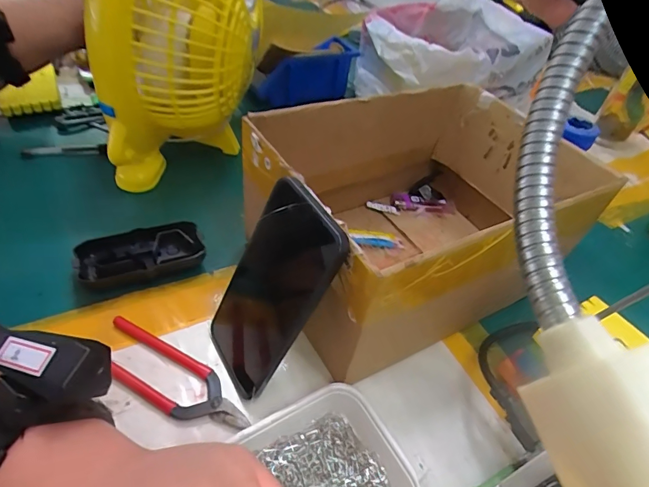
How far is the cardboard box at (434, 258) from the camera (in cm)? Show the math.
Opposite edges: (242, 180), (627, 180)
Real span across the view ≈ 35.8 cm
Span in the image = 627 - 242 = 385 px
Focal length ≈ 410 px
Distance = focal length · real span / span in the image = 410 · 35.8 / 385 = 38.1 cm
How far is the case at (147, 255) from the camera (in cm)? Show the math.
Opposite edges: (75, 271), (202, 242)
Real span across the view ≈ 12.5 cm
Span in the image = √((202 - 75)² + (271 - 242)²) = 130 px
Distance = focal length · real span / span in the image = 410 · 12.5 / 130 = 39.4 cm
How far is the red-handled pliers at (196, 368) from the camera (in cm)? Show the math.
Opposite edges: (115, 316), (250, 425)
Real span across the view ≈ 13.5 cm
Span in the image = √((250 - 115)² + (425 - 316)²) = 174 px
Distance = focal length · real span / span in the image = 410 · 13.5 / 174 = 31.8 cm
